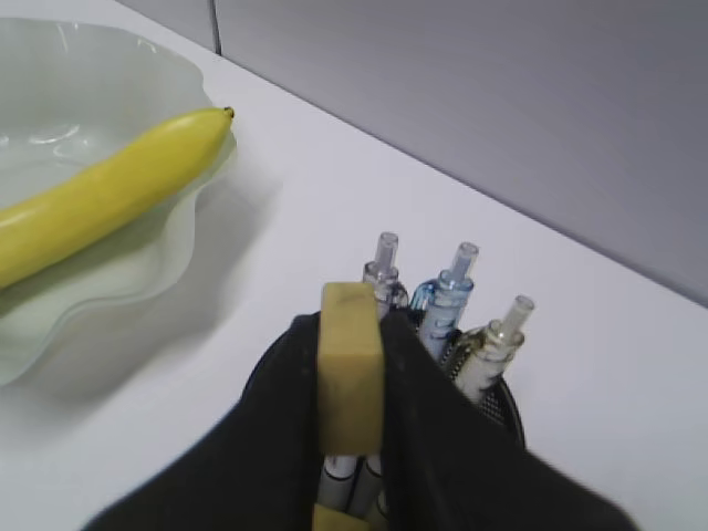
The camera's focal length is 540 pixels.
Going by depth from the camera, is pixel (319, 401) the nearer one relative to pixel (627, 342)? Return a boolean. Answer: True
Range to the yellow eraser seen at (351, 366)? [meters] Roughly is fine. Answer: 0.10 metres.
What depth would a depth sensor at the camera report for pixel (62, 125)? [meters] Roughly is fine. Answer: 0.32 metres.
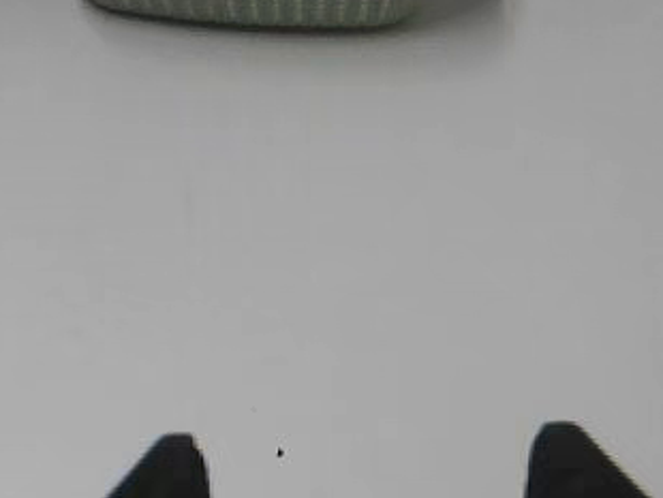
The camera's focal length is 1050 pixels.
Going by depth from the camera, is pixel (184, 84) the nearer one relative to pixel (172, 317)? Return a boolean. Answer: False
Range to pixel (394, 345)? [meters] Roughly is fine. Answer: 0.40 metres.
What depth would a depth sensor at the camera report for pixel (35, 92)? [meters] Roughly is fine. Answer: 0.49 metres.
